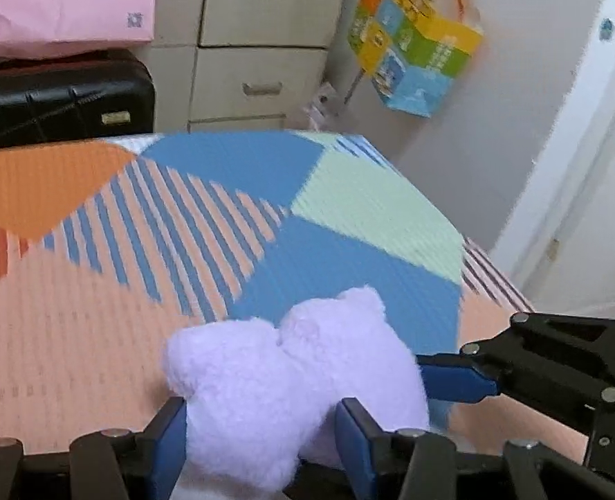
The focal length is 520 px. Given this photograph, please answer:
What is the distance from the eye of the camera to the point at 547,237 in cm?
88.5

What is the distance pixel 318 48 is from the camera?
1.203 metres

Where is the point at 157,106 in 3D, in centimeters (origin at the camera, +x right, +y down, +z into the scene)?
(-32.8, -32.5, 108.8)

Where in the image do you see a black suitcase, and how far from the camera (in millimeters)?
[53, 100], 735 millimeters

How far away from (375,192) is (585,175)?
1.976 ft

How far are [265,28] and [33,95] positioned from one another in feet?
1.872

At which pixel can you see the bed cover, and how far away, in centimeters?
(129, 250), 28.1 centimeters

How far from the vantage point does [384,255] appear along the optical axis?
1.107ft

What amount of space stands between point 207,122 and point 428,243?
935 millimetres

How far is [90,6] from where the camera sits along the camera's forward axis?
740 mm

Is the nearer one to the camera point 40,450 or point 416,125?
point 40,450

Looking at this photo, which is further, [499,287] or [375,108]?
[375,108]

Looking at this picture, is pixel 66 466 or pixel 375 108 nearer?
pixel 66 466

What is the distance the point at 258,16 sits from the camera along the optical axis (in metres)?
1.068

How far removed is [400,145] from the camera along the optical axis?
105.8cm

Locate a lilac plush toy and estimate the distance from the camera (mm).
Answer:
(297, 378), 157 mm

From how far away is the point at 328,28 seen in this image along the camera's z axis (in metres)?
1.180

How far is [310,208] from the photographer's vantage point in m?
0.358

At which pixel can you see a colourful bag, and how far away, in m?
(416, 45), 0.802 m

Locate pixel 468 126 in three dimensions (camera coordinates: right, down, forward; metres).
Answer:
(0.287, -0.221, 0.871)

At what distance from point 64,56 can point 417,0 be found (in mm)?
616
